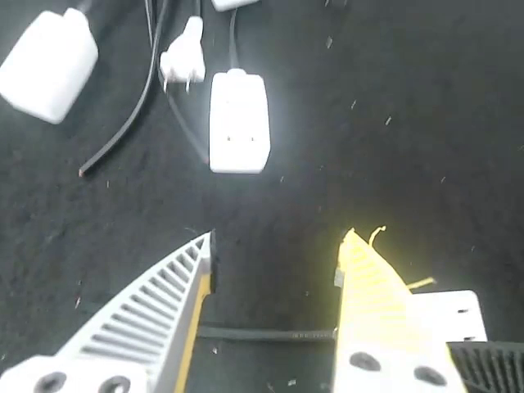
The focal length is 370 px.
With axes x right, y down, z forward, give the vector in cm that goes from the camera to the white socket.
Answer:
(-0.7, -3.5, 19.0)
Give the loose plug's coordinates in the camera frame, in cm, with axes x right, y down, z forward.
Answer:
(-3.9, -7.3, 21.0)
